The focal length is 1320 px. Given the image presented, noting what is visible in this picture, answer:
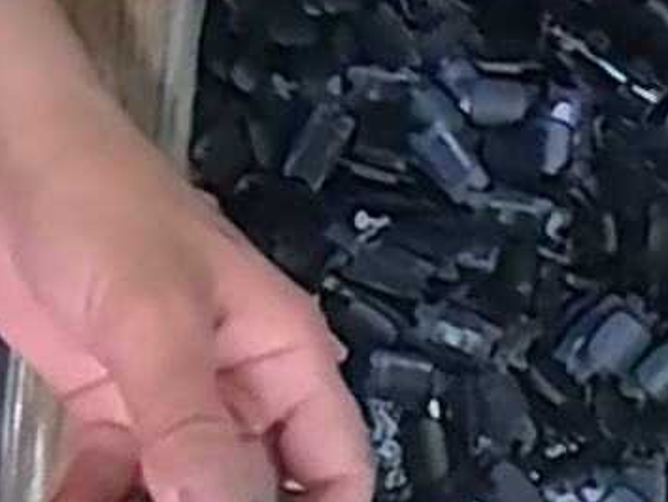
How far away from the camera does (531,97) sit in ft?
1.253

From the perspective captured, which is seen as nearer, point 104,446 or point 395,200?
point 104,446

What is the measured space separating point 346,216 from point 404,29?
6.0 cm

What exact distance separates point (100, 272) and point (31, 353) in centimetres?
4.7

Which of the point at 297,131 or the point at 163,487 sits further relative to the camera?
the point at 297,131

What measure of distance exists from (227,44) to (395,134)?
0.057 metres

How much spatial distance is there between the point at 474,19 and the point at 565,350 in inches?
4.23

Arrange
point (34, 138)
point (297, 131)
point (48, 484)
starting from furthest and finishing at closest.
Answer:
point (297, 131) → point (48, 484) → point (34, 138)

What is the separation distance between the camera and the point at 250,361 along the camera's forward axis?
0.299 metres

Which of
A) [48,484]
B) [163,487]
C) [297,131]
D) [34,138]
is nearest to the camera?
[163,487]

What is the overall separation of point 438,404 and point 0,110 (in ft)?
0.444

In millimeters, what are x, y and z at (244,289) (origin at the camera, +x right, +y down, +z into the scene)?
(-20, 9, 297)

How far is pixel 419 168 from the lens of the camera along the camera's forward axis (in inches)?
14.82

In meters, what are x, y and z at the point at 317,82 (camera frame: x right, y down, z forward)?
(-0.005, -0.050, 0.390)

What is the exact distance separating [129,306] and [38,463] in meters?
0.091

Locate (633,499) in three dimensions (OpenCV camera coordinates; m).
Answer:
(0.080, 0.066, 0.346)

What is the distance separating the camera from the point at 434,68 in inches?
15.26

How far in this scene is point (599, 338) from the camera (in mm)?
361

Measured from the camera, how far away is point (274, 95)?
0.391 m

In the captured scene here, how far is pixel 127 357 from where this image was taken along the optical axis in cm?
27.9

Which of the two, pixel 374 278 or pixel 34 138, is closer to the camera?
pixel 34 138

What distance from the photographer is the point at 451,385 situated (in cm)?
35.3

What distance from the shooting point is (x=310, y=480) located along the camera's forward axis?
30.6 cm
